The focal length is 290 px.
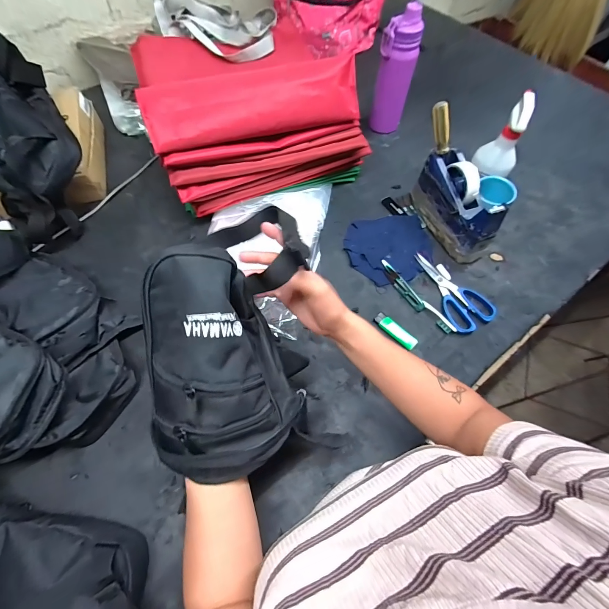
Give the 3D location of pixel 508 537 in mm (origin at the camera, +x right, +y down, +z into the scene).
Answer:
(125, 142, 179)

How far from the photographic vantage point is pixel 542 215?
63.3cm

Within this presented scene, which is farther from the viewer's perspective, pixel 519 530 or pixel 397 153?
pixel 397 153

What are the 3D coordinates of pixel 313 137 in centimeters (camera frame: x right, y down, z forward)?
(1.7, -32.6, 57.5)

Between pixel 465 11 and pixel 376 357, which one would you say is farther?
pixel 465 11

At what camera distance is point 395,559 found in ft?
0.643

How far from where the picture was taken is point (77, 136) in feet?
2.059

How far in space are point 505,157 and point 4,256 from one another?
3.062 ft

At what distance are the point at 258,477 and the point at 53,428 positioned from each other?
0.293 m

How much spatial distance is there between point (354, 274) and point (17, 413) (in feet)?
1.752

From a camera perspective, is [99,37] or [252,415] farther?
[99,37]

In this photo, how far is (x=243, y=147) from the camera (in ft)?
1.772

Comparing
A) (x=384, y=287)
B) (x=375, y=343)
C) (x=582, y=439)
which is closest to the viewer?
(x=375, y=343)

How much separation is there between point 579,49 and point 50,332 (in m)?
2.101

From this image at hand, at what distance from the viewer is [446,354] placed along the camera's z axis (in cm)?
50.2

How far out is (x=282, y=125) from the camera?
537 millimetres

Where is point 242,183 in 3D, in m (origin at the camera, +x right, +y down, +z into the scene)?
(-0.121, -0.239, 0.579)

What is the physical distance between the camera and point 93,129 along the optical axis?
0.657 meters

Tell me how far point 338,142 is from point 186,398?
556mm

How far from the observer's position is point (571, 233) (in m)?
0.602

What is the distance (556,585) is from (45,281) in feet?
2.340

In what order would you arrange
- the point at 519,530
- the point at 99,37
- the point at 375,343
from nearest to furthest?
the point at 519,530, the point at 375,343, the point at 99,37

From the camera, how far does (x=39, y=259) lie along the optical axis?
55.1cm
